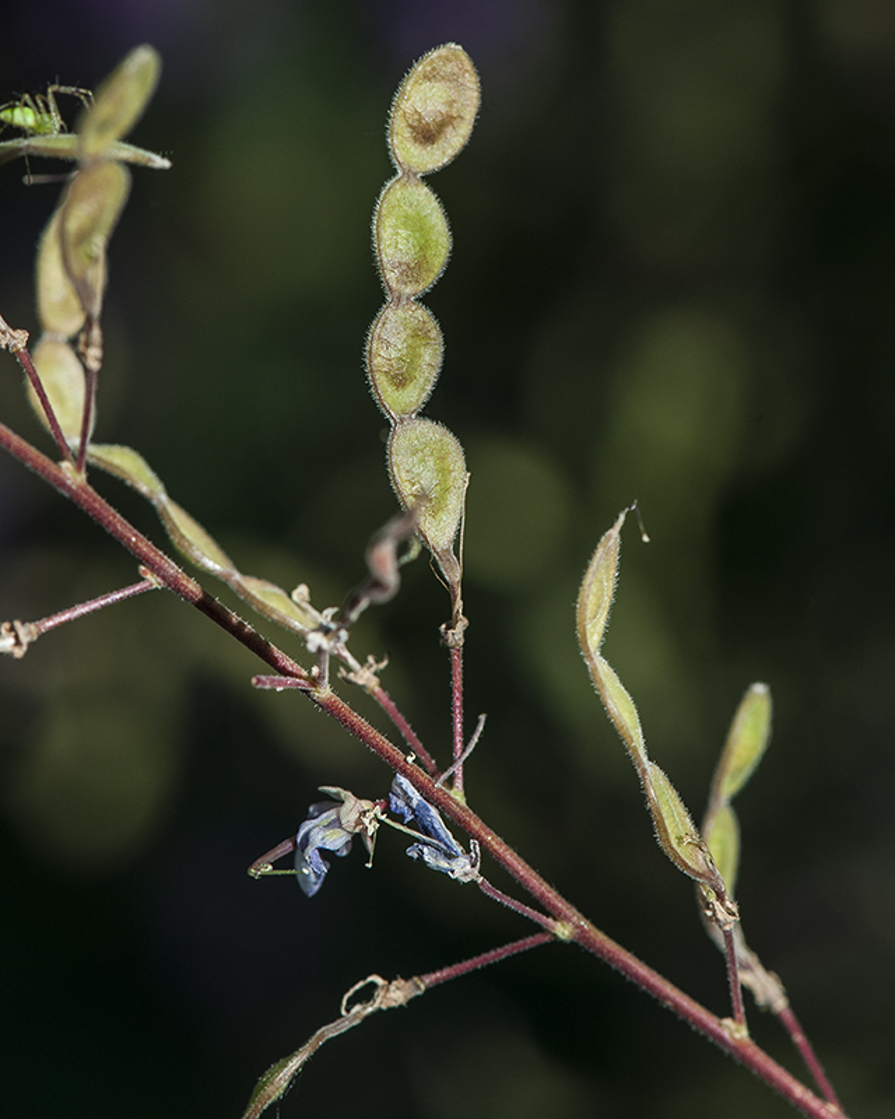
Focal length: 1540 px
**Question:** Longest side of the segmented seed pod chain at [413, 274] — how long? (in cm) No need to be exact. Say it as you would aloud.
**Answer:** three centimetres

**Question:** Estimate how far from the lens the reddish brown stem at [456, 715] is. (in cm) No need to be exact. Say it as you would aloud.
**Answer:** seven centimetres

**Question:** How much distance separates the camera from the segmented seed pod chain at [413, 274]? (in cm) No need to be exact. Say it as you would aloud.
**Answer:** eight centimetres

